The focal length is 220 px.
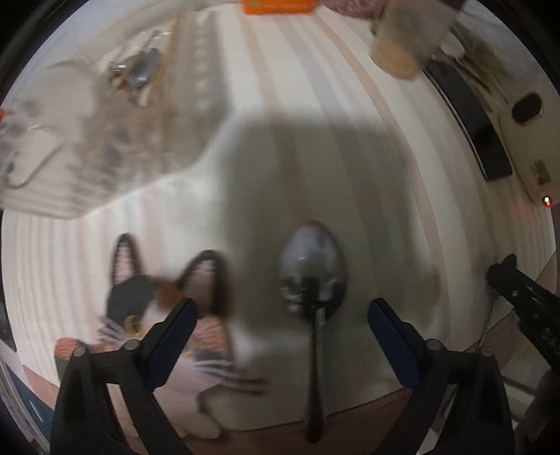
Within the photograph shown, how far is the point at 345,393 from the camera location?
0.380ft

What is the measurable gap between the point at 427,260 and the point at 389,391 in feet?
0.34

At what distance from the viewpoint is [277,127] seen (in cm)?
13.8

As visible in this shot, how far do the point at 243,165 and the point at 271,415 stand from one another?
17.4 centimetres

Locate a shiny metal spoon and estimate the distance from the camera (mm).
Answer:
(313, 276), 122 mm

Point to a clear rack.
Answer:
(116,133)

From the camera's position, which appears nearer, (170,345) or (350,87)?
(170,345)

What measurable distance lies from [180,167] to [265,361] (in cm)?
14.0

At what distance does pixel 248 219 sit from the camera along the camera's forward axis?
0.424 ft

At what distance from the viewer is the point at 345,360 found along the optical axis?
11.9cm

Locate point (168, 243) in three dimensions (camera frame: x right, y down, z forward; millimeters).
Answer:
(-73, 4, 126)

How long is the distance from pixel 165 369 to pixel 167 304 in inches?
2.33

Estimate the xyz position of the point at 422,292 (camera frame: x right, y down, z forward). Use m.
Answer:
(0.101, 0.039, 0.126)

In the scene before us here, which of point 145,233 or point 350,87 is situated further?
point 350,87

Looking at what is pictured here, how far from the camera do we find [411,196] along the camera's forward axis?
0.14m

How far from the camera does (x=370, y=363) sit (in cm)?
11.9

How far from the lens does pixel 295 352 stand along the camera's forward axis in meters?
0.12

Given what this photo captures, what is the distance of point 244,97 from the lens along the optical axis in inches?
5.57
